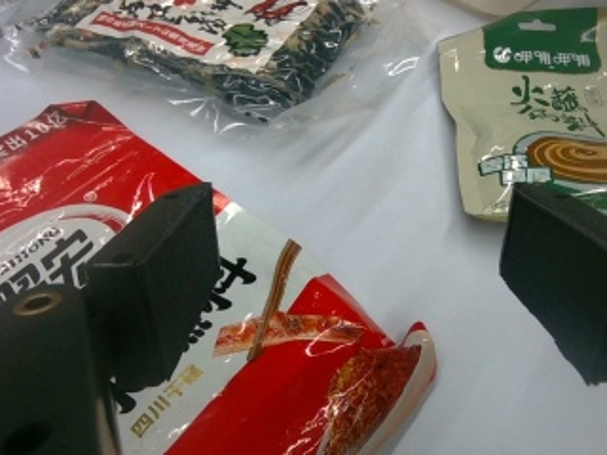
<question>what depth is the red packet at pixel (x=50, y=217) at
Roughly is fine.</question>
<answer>Close to 18 cm.</answer>
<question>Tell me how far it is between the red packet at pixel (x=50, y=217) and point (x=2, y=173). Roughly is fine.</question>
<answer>Estimated: 3 cm.</answer>
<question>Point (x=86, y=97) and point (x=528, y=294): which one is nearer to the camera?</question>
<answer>The closer one is point (x=528, y=294).</answer>
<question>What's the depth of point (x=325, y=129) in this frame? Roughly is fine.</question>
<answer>Approximately 23 cm.</answer>
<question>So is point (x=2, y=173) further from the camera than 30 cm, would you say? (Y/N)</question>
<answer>N</answer>
